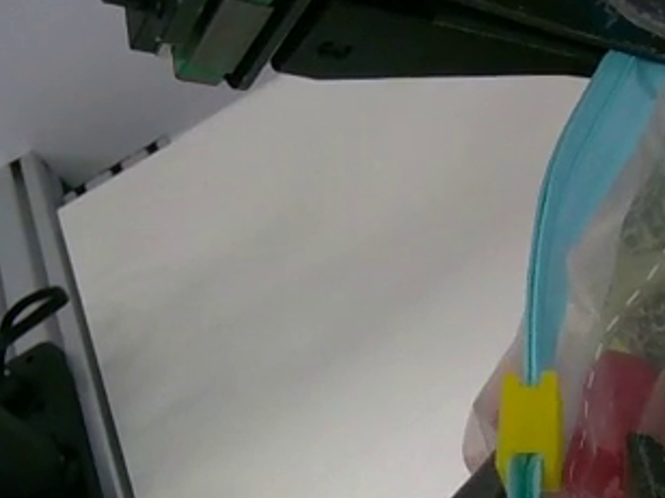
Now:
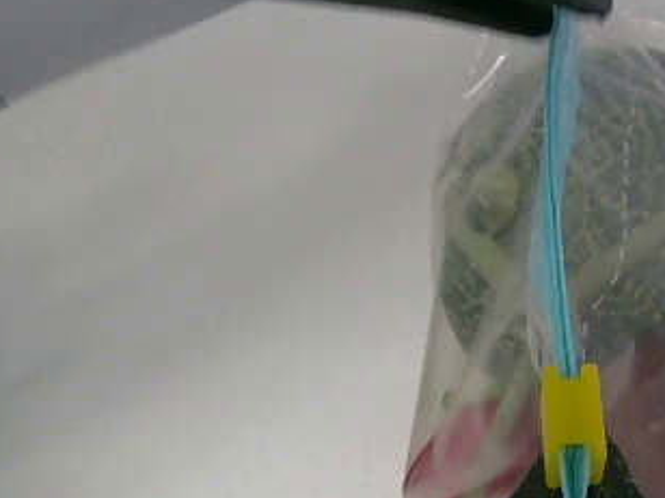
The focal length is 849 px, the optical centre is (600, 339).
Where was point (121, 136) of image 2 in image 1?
[269, 163]
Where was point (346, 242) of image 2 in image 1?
[477, 252]
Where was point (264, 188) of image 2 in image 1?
[398, 204]
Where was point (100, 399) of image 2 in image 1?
[254, 416]
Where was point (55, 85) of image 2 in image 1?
[211, 119]
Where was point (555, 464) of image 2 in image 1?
on the gripper
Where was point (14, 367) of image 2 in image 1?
[179, 387]
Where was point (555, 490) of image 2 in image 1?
on the gripper
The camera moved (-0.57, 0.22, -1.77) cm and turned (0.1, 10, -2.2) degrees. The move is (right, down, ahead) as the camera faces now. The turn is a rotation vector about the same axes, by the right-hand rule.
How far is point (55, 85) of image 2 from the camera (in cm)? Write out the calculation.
Match in image 1: (211, 119)
Lens distortion: too large to triangulate
Depth: about 56.4 cm
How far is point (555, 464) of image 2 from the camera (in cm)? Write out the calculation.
Match in image 1: it moves with the camera, so can't triangulate
Depth: about 12.2 cm
